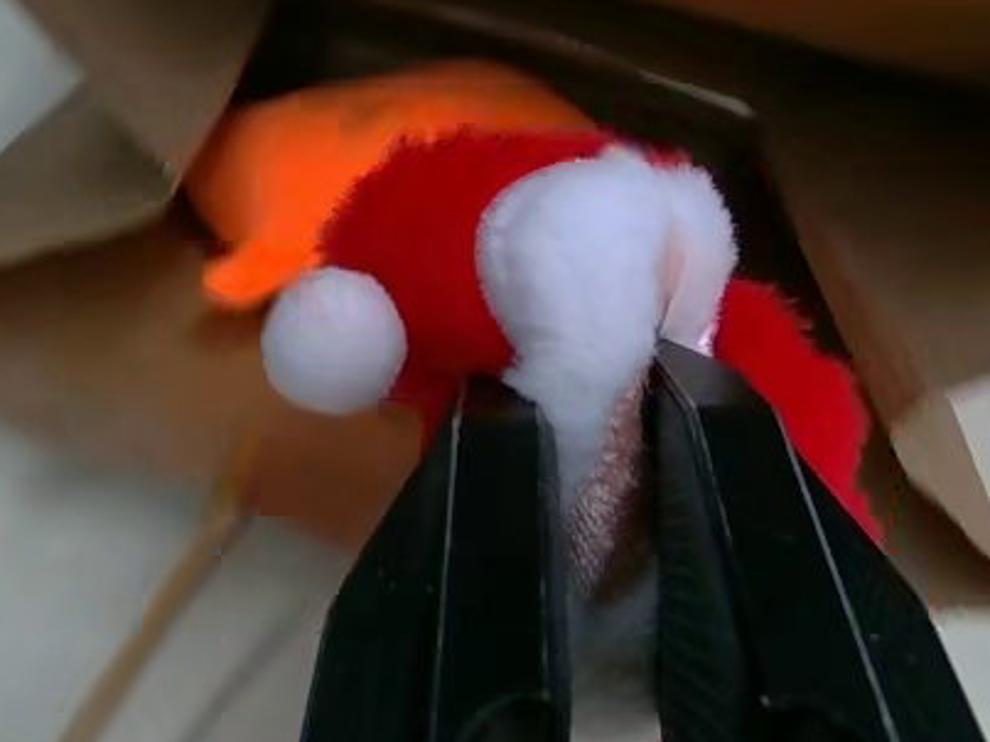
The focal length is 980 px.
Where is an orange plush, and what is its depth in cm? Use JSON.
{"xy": [281, 158], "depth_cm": 19.2}
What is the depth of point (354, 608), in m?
0.07
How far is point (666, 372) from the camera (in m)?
0.08
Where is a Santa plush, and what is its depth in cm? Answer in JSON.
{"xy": [531, 261], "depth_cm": 9.1}
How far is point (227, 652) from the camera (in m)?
0.17
